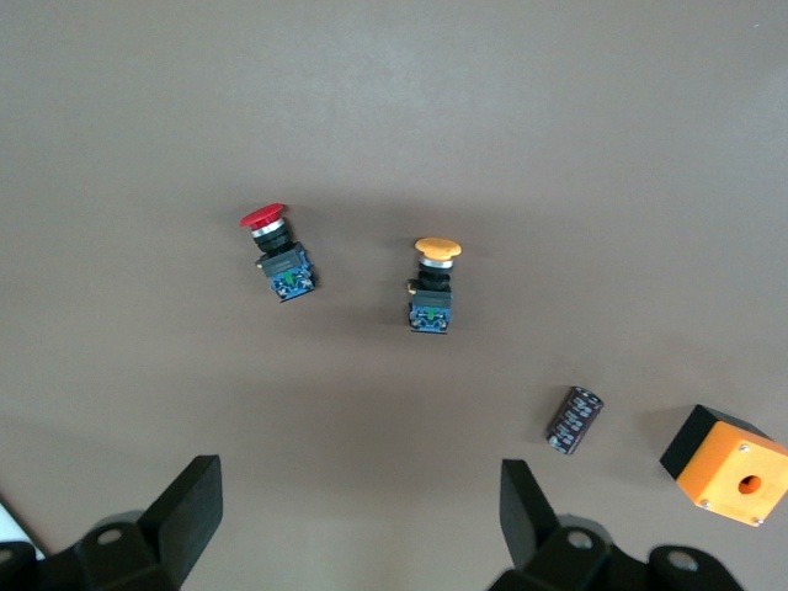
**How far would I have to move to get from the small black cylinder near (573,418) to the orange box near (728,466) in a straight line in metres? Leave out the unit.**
0.140

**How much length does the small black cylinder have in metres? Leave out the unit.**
0.066

